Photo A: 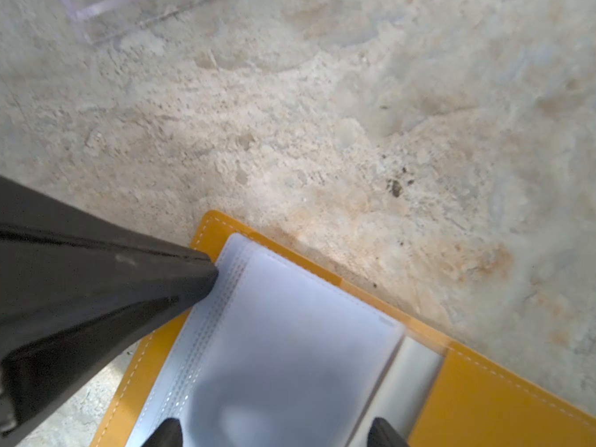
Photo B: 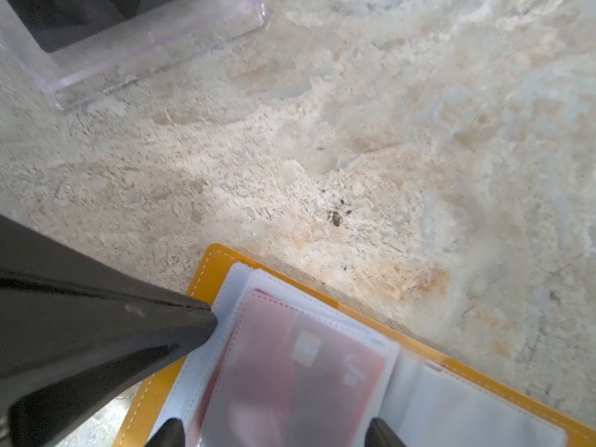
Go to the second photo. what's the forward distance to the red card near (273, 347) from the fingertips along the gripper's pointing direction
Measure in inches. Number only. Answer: 1
